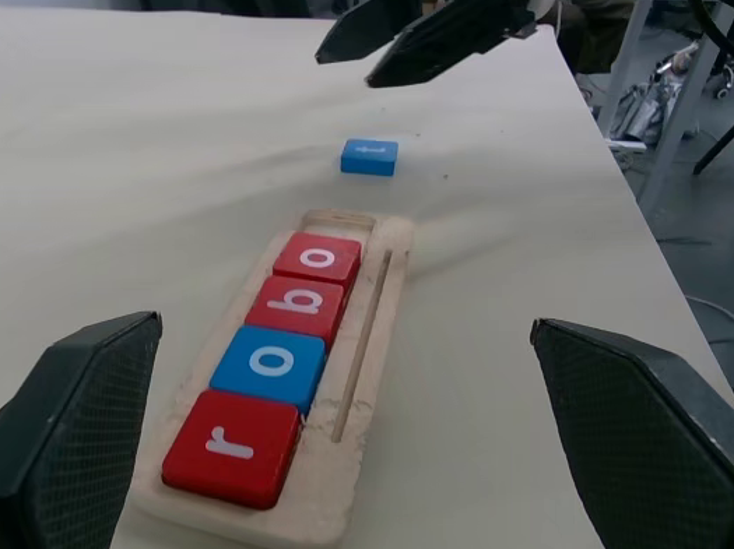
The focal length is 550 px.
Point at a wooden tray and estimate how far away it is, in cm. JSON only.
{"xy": [306, 521], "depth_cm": 14.3}
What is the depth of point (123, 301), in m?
0.23
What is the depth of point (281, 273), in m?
0.23
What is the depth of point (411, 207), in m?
0.30
